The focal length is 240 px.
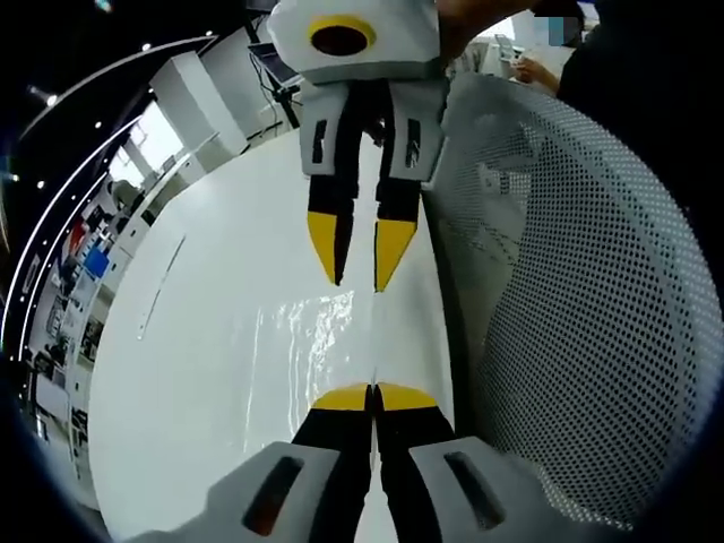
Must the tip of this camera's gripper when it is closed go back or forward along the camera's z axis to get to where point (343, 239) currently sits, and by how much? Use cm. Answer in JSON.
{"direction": "forward", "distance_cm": 3.0}

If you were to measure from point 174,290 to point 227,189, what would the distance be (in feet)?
1.088

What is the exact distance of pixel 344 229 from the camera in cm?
15.2

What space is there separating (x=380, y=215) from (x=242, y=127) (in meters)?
5.375

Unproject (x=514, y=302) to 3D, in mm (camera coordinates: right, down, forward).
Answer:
(107, 22, 152)

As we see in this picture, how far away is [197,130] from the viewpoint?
278.8 cm

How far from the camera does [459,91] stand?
18.3 cm

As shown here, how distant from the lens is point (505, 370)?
148mm

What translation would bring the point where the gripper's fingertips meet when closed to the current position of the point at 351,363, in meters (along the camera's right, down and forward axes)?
(-0.013, 0.031, 0.079)

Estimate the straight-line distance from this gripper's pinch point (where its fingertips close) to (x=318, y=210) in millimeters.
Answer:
95

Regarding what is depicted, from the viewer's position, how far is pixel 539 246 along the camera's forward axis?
0.427ft

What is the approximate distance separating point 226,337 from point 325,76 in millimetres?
297

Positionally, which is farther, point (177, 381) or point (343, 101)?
point (177, 381)

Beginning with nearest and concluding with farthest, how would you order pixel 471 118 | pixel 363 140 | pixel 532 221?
pixel 532 221
pixel 471 118
pixel 363 140

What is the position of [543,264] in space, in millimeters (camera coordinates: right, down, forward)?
(114, -6, 126)

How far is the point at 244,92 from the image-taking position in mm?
3164

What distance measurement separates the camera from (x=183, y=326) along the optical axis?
0.303 metres

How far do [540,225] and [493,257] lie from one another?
0.057 m

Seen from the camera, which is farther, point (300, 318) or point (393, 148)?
point (300, 318)

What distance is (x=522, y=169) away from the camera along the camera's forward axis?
13.8 centimetres

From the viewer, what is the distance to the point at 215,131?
2.898m

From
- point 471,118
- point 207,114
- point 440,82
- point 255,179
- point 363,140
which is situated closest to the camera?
point 440,82

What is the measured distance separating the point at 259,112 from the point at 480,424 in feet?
16.977

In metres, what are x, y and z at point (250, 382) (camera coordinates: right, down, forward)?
(-0.127, 0.119, 0.217)

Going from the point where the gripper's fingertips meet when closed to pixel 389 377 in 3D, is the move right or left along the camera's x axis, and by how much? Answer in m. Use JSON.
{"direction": "right", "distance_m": 0.020}

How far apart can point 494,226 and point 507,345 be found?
9.6cm
